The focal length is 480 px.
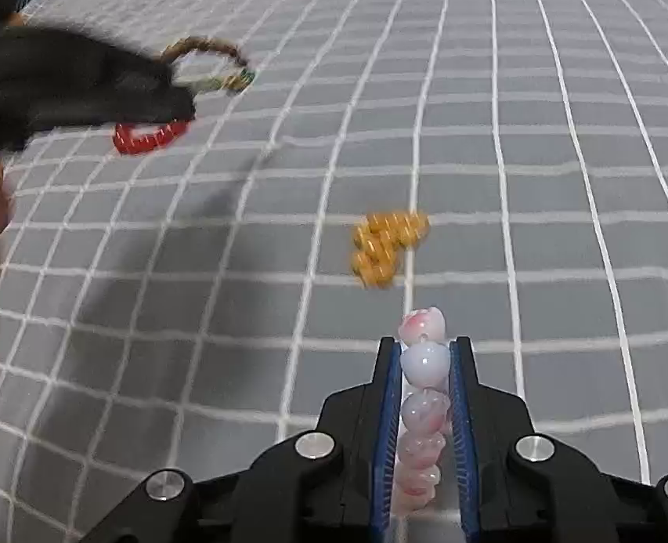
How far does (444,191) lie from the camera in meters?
0.257

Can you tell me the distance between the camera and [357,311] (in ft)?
0.735

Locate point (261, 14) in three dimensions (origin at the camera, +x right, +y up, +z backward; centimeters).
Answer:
(-9.3, 28.6, -49.2)

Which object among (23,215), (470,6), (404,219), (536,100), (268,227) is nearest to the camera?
(404,219)

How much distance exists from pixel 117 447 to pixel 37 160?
31.0 centimetres

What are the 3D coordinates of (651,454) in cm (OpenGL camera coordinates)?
(12.0, -7.6, -15.0)

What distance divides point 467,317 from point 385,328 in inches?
1.47

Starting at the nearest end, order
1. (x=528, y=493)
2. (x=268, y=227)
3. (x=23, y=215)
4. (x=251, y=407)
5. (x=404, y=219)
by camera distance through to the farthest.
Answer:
(x=528, y=493) → (x=251, y=407) → (x=404, y=219) → (x=268, y=227) → (x=23, y=215)

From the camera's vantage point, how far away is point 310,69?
14.79 inches

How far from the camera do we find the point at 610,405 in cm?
16.9

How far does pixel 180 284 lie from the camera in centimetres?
25.7

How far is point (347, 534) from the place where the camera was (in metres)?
0.063

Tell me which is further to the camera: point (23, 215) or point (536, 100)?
point (23, 215)

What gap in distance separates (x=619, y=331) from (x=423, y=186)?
5.14 inches

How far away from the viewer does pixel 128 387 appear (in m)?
0.224

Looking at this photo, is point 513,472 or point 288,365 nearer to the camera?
point 513,472

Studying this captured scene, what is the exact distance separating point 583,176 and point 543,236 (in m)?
0.054

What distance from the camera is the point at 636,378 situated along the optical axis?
0.564 feet

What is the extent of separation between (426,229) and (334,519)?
0.192 m

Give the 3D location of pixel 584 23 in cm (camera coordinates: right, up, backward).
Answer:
(22.6, 23.3, -36.3)

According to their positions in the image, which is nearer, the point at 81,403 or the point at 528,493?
the point at 528,493

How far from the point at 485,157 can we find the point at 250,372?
17.7cm

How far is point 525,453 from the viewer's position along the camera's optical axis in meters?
0.070
